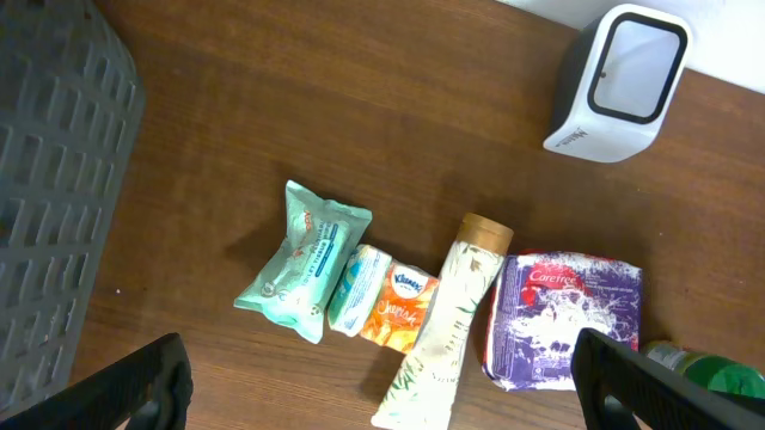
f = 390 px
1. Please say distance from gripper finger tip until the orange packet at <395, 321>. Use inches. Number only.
10.2
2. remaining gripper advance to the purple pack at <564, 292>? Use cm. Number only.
20.2
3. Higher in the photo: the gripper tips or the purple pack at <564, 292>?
the purple pack at <564, 292>
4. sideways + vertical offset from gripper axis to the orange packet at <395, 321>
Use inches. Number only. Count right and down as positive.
0.4, 6.5
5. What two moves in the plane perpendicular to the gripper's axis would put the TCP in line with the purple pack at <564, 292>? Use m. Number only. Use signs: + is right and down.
0.157, 0.135
